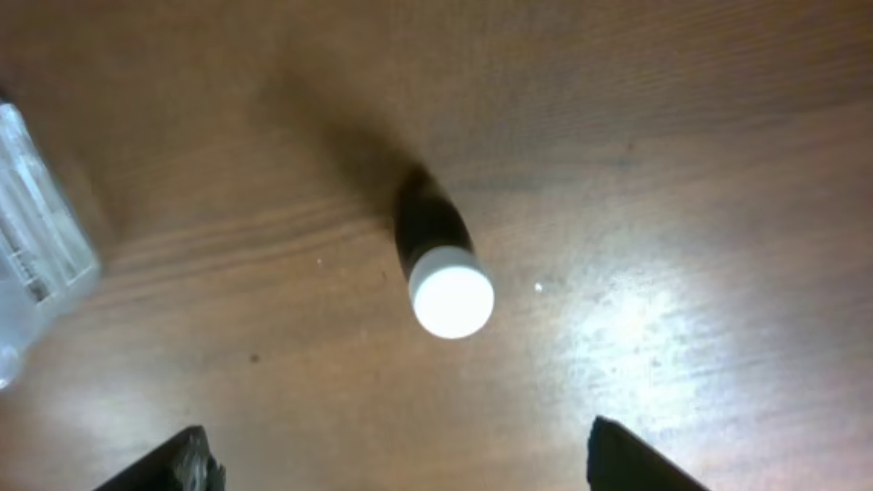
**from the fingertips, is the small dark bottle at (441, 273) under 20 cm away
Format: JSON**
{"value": true}

